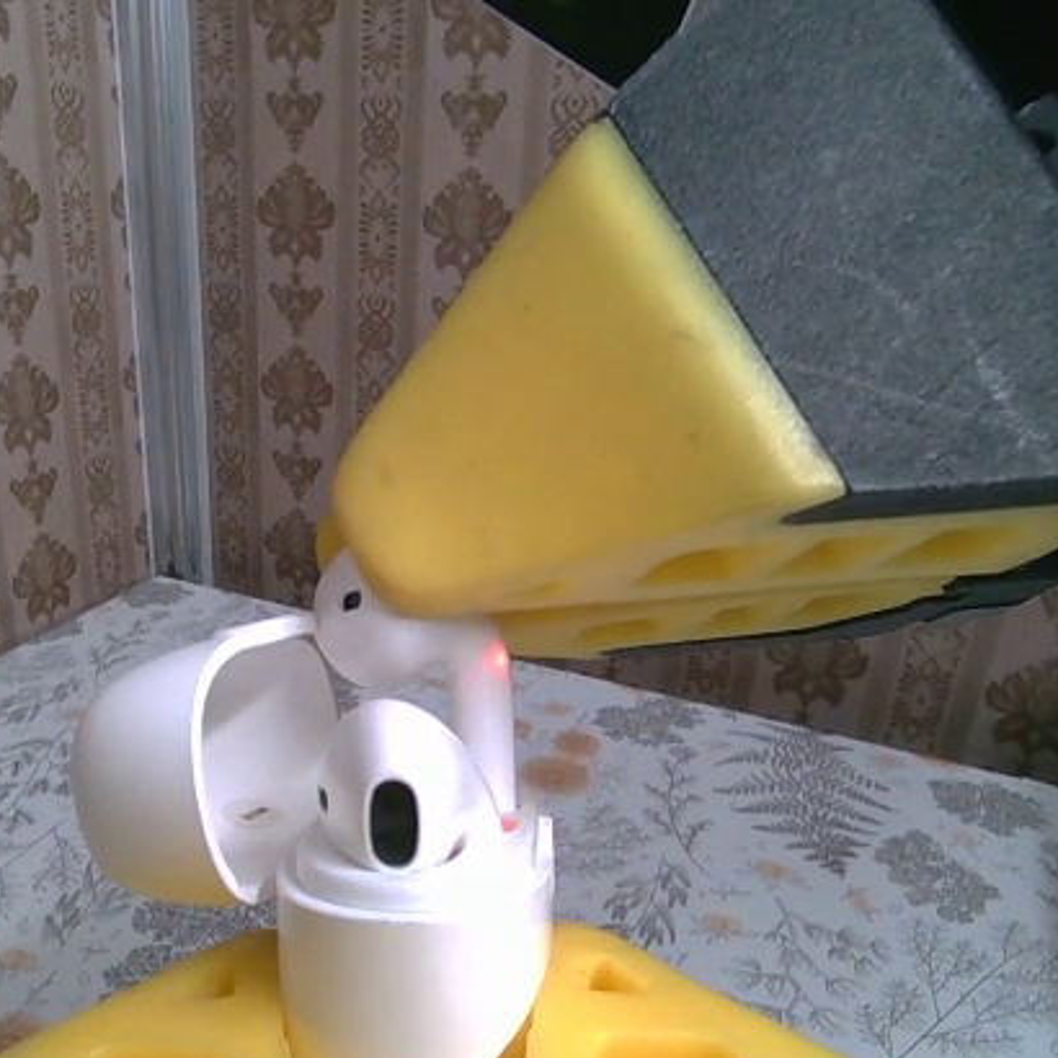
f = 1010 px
Is the seated earbud near (393, 788) wider than 3 centimetres across? Write 1 for yes and 0 for no.
Answer: 0
With respect to the image's vertical axis, is the seated earbud near (393, 788) displaced down or up from the charging case near (403, 1033)?
Answer: up
